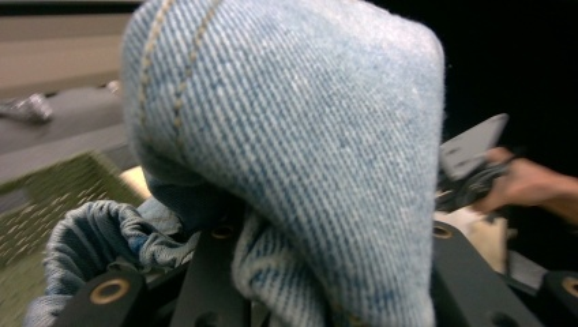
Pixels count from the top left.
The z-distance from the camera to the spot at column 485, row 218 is 0.581 meters.
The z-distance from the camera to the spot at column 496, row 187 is 0.419 meters.
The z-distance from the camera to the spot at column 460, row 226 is 0.545 meters.
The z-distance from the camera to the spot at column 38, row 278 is 0.362 meters.
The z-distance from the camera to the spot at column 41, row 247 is 0.396 meters.
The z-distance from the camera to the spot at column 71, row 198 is 0.414 meters.
